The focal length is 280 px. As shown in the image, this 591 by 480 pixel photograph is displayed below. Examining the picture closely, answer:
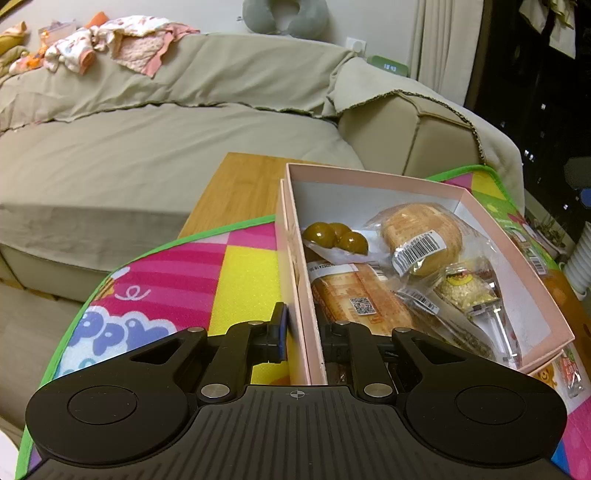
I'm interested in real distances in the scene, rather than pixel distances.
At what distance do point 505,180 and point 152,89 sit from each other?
3.544 ft

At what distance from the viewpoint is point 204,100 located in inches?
32.77

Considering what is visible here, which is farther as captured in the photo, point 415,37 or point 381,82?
point 415,37

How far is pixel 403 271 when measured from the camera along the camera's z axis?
17.6 cm

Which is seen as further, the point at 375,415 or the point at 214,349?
the point at 214,349

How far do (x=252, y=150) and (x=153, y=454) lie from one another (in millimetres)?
580

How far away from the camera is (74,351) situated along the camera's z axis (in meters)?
0.129

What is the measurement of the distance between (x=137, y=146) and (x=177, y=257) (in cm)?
47.4

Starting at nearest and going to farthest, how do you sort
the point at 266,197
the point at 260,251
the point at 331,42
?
1. the point at 260,251
2. the point at 266,197
3. the point at 331,42

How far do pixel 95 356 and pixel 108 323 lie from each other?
0.088 ft

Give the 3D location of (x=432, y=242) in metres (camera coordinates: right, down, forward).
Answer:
(0.093, -0.001, 0.175)

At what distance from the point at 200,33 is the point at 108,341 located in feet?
3.415

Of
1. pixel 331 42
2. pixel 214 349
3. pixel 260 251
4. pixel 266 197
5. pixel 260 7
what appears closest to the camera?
pixel 214 349

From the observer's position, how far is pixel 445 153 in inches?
15.36

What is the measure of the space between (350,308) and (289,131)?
0.632 m

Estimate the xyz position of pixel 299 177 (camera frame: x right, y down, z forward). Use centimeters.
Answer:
(0.2, -5.3, 21.7)

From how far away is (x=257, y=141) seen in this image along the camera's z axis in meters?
0.601

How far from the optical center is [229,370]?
0.067 m

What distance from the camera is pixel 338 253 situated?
0.661 ft

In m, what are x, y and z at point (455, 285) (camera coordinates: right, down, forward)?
(0.112, 0.029, 0.171)

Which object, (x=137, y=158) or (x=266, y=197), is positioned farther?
(x=137, y=158)

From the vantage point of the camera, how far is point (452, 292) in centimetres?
16.8

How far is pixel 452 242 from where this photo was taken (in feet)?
0.585
